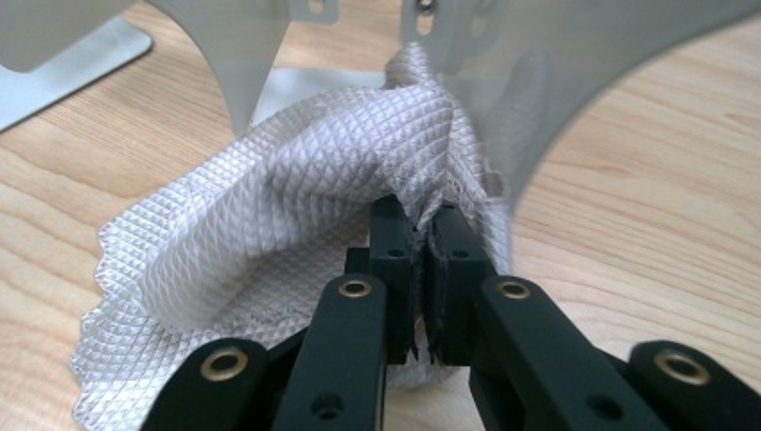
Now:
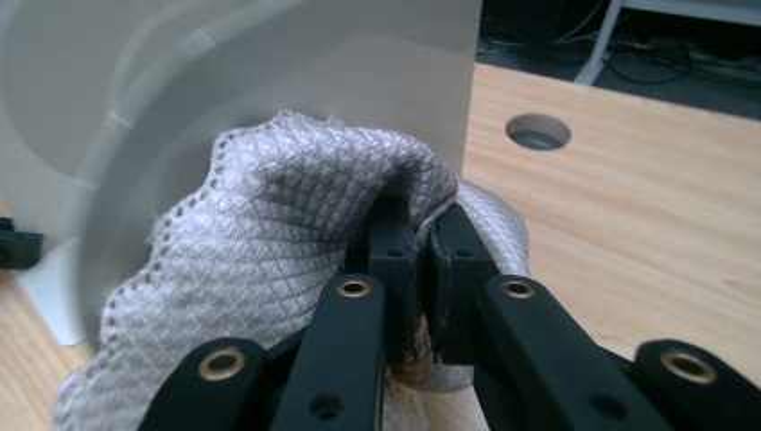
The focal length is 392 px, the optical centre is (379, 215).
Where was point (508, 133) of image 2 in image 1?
out of view
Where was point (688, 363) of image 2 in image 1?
on the gripper
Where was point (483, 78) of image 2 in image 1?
out of view
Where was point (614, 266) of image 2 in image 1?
[611, 101]
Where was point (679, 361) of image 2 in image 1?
on the gripper
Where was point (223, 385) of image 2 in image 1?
on the gripper
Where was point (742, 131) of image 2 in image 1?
out of view
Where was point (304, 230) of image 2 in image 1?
moved
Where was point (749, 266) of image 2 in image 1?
[748, 100]
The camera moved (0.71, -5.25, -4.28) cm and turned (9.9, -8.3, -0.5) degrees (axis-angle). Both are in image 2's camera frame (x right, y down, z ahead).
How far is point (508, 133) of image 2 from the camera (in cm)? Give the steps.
Same point in image 1: out of view, so can't triangulate
Depth ≈ 32.3 cm
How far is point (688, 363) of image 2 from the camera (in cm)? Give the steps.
Same point in image 1: it moves with the camera, so can't triangulate
Depth ≈ 5.5 cm
